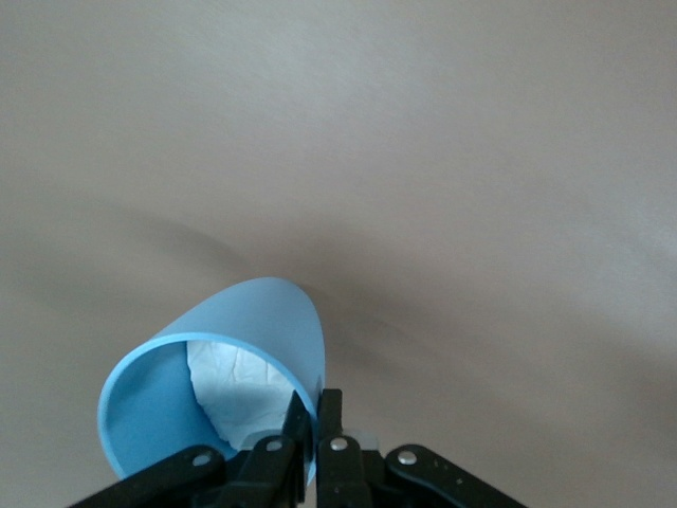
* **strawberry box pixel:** not in view
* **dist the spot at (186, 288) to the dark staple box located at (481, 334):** dark staple box not visible
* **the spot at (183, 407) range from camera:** 18.6 cm
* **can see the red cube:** false
